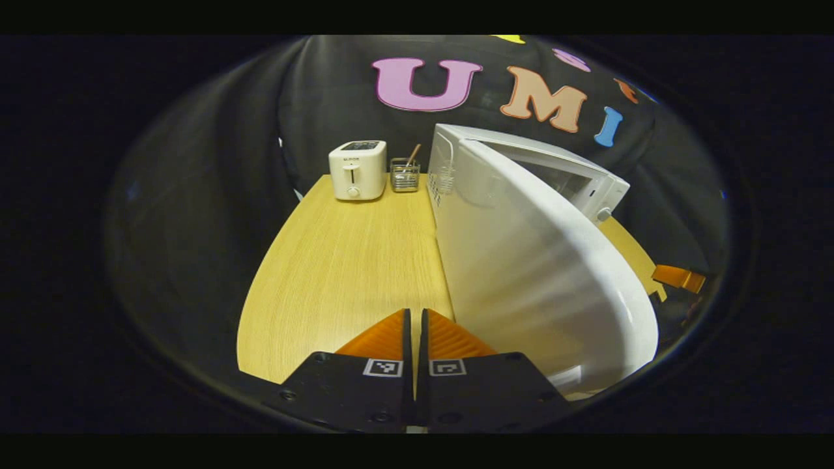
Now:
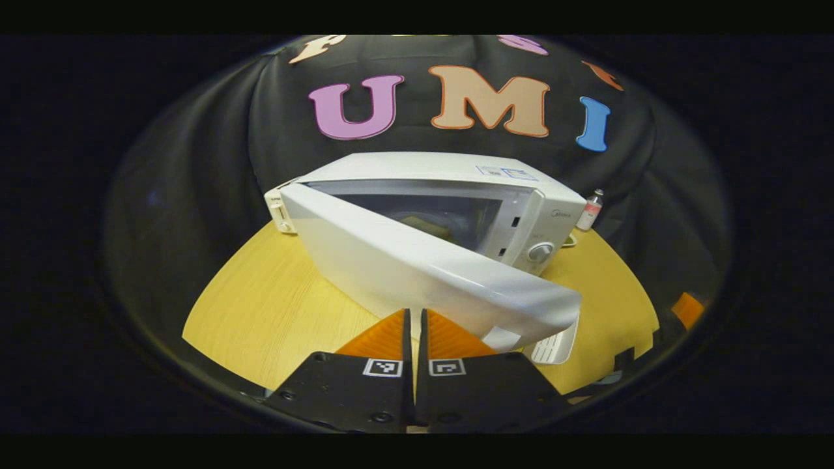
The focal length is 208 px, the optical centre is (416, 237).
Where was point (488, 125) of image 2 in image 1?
[540, 118]
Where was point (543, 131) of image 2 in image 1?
[574, 128]
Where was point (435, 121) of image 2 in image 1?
[504, 108]
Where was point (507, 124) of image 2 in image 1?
[552, 119]
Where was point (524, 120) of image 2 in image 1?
[564, 119]
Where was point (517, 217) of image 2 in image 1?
[594, 190]
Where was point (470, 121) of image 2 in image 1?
[529, 113]
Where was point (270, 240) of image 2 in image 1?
[324, 210]
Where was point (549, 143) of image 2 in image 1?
[576, 137]
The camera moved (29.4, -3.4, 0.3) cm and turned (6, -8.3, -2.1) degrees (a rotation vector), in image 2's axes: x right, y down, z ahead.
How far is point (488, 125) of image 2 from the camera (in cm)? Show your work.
Match in image 1: (540, 118)
Lens distortion: too large to triangulate
Depth ≈ 47.2 cm
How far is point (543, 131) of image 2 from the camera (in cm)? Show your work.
Match in image 1: (574, 128)
Lens distortion: too large to triangulate
Depth ≈ 44.8 cm
